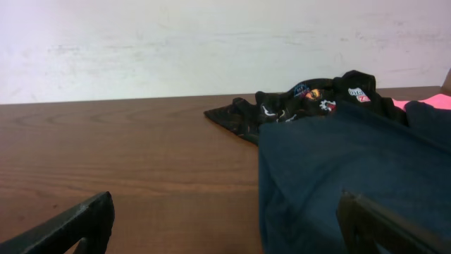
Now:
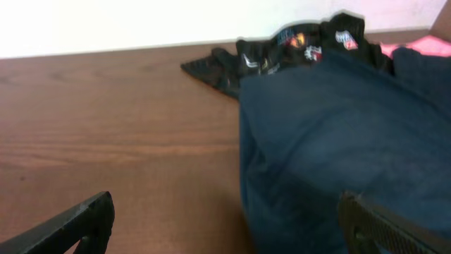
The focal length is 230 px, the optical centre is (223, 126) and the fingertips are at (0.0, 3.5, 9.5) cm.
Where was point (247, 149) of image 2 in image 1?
[266, 190]
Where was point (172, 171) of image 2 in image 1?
[193, 207]
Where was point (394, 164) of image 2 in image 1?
[417, 210]
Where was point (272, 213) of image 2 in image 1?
[291, 250]
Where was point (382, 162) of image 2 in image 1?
[404, 207]
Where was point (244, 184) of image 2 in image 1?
[264, 223]
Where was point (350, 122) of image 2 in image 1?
[367, 167]
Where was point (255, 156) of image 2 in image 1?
[274, 197]
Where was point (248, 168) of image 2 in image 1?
[267, 207]
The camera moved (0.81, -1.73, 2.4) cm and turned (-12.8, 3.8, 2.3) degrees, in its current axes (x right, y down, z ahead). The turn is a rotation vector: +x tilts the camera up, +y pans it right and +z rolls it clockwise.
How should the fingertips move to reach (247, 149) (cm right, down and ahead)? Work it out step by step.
Same point in image 1: (266, 190)
Lens distortion: small
Without the rotation = (266, 190) rotated by (12.8, -3.8, -2.3) degrees = (251, 135)
Disparity in y = 135 − 149 = -14 px
Pixels from centre = 135 − 126 = 9 px
Depth = (focal length × move down − pixels from centre × move ahead) / disparity = (230 × (-1.73) − 9 × 2.4) / (-14) = (-397.9 − 21.6) / (-14) = -419.5 / (-14) = 30.0 cm
Right of the camera = (x − centre x) × depth / focal length = (247 − 223) × 30.0 / 230 = 3.1 cm
Down from the camera = (y − centre y) × depth / focal length = (149 − 126) × 30.0 / 230 = 3.0 cm
From the fingertips = (right, down, depth) − fingertips = (3.1, 3.0, 30.0) − (0.0, 3.5, 9.5) = (3.1, -0.5, 20.5) cm
Between the fingers? no
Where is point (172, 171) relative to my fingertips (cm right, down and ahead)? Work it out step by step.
Same point in image 1: (193, 207)
Lens distortion: small
Without the rotation = (193, 207) rotated by (12.8, -3.8, -2.3) degrees = (181, 155)
Disparity in y = 155 − 171 = -16 px
Pixels from centre = 155 − 126 = 29 px
Depth = (focal length × move down − pixels from centre × move ahead) / disparity = (230 × (-1.73) − 29 × 2.4) / (-16) = (-397.9 − 69.6) / (-16) = -467.5 / (-16) = 29.2 cm
Right of the camera = (x − centre x) × depth / focal length = (172 − 223) × 29.2 / 230 = -6.5 cm
Down from the camera = (y − centre y) × depth / focal length = (171 − 126) × 29.2 / 230 = 5.7 cm
From the fingertips = (right, down, depth) − fingertips = (-6.5, 5.7, 29.2) − (0.0, 3.5, 9.5) = (-6.5, 2.2, 19.7) cm
Between the fingers? no
